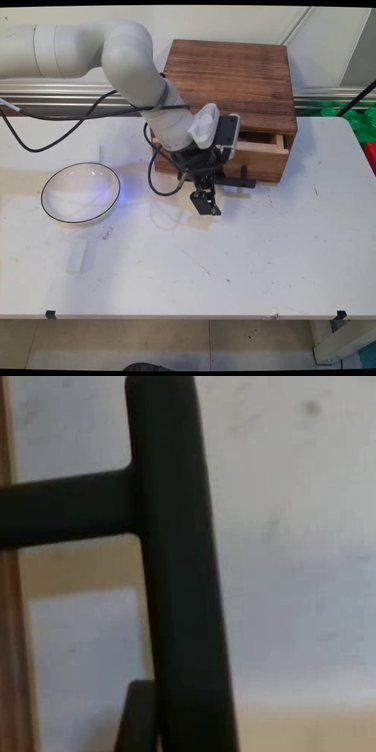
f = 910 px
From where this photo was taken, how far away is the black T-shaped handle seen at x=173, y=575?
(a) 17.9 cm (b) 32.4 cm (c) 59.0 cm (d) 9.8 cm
a

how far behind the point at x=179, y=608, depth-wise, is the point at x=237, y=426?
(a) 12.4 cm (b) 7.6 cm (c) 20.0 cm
b

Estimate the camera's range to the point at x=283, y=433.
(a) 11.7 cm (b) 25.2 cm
b

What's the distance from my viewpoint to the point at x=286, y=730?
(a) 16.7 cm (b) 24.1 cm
b

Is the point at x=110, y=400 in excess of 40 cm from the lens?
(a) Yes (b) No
b

